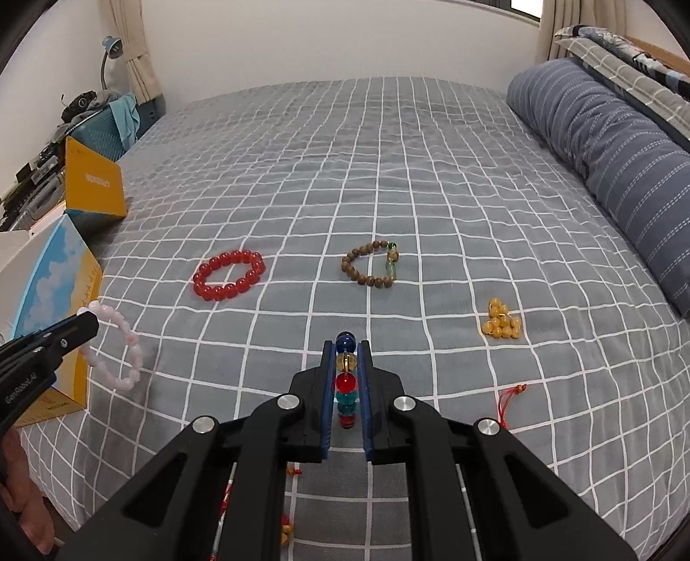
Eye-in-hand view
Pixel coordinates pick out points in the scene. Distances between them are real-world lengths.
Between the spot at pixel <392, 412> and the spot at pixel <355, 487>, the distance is 118 millimeters.
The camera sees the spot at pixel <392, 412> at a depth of 70 millimeters.
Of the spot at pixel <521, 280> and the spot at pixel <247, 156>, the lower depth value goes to the spot at pixel <521, 280>.
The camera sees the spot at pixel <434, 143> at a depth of 502 millimeters.
